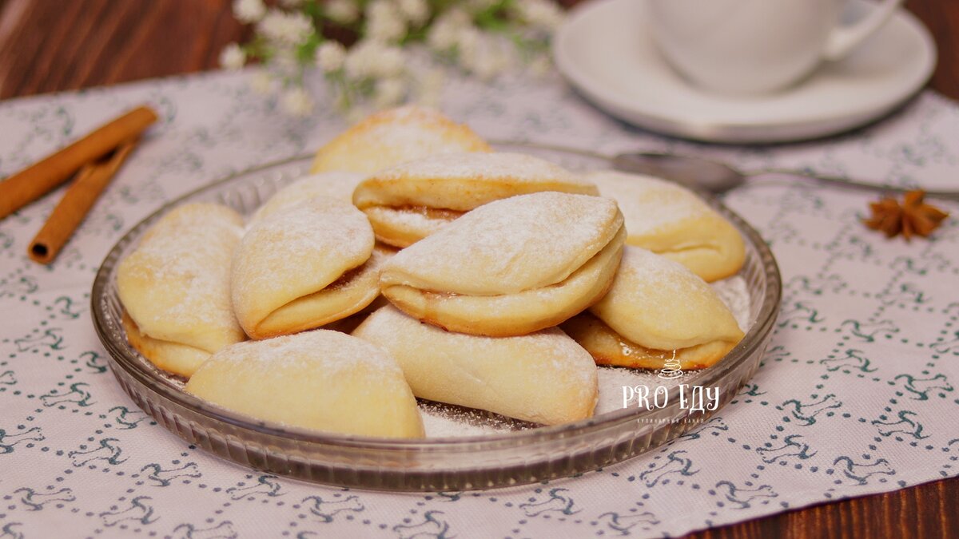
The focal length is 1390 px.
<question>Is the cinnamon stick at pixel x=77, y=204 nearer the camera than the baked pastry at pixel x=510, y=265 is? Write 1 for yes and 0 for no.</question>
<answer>0</answer>
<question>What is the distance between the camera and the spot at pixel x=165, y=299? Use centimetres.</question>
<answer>48.1 cm</answer>
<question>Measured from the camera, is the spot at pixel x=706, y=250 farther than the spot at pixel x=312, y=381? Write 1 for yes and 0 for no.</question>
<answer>1</answer>
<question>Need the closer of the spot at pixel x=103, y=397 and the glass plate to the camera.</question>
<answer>the glass plate</answer>
